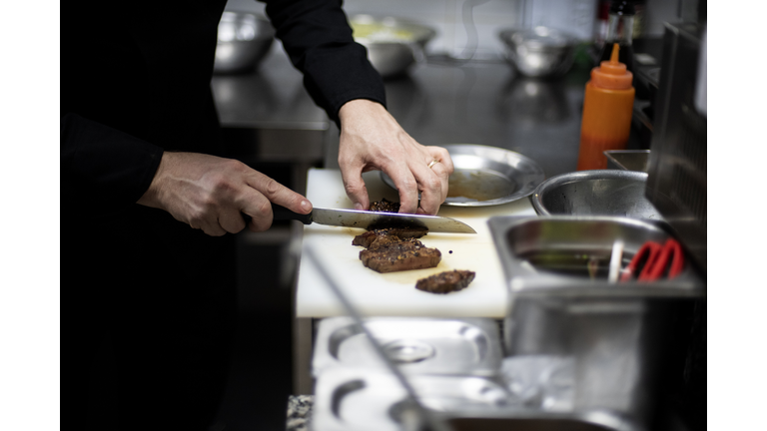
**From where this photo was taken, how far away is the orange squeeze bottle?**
about 117.1 cm

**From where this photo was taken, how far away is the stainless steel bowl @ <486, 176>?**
about 125.8 cm

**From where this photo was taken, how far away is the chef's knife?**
about 107.1 cm

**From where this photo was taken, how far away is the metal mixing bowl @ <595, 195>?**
about 106.1 cm

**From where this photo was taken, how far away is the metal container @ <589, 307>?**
about 73.0 cm

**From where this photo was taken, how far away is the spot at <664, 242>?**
about 78.6 cm

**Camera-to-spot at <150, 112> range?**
about 116.0 cm

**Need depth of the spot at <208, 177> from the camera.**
about 101.9 cm

